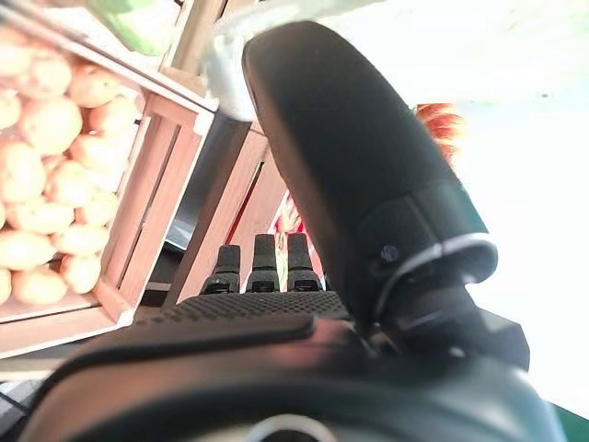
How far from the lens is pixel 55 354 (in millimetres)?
407

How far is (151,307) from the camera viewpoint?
52.9 cm

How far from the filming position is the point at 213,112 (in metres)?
0.45

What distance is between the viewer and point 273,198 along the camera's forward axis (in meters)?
0.41

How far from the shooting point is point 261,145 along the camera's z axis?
420 mm

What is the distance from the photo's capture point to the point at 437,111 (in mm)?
503

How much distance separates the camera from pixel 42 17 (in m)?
0.26

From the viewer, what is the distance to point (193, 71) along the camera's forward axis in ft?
1.46
